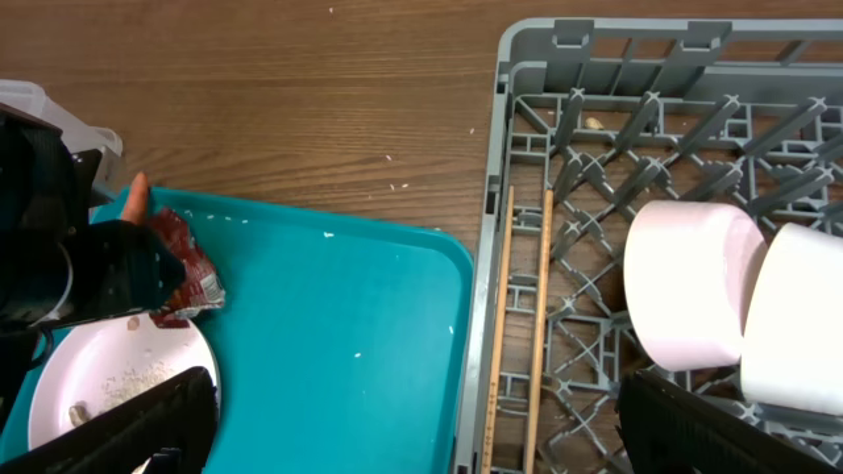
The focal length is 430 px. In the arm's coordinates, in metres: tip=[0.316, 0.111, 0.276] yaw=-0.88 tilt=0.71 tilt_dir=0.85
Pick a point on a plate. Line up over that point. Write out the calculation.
Plate: pixel (119, 356)
Spot straight below the gripper: (457, 367)
Gap right in the image ≈ -0.333 m
Gap up in the image ≈ 0.003 m
Image right, in the arm's axes = (cos(yaw), sin(yaw)) = (cos(-0.88), sin(-0.88)) = (0.637, -0.771)
Image up, in the arm's axes = (-sin(yaw), cos(yaw)) = (0.771, 0.637)
Move = gap right × image right + gap up × image up = -0.333 × (0.637, -0.771) + 0.003 × (0.771, 0.637) = (-0.210, 0.259) m
New position = tip + move = (0.316, 0.111) + (-0.210, 0.259) = (0.106, 0.370) m
Length of the move = √((-0.210)² + 0.259²) = 0.333 m
Already lined up (within 0.02 m)? 0.333 ≥ 0.02, so no
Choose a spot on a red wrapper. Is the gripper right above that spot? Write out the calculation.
Red wrapper: pixel (200, 294)
Spot straight below the gripper: (457, 367)
Gap right in the image ≈ -0.234 m
Gap up in the image ≈ 0.058 m
Image right, in the arm's axes = (cos(yaw), sin(yaw)) = (cos(-0.88), sin(-0.88)) = (0.637, -0.771)
Image up, in the arm's axes = (-sin(yaw), cos(yaw)) = (0.771, 0.637)
Move = gap right × image right + gap up × image up = -0.234 × (0.637, -0.771) + 0.058 × (0.771, 0.637) = (-0.104, 0.217) m
New position = tip + move = (0.316, 0.111) + (-0.104, 0.217) = (0.212, 0.328) m
Length of the move = √((-0.104)² + 0.217²) = 0.241 m
Lined up (within 0.02 m)? 0.241 ≥ 0.02, so no
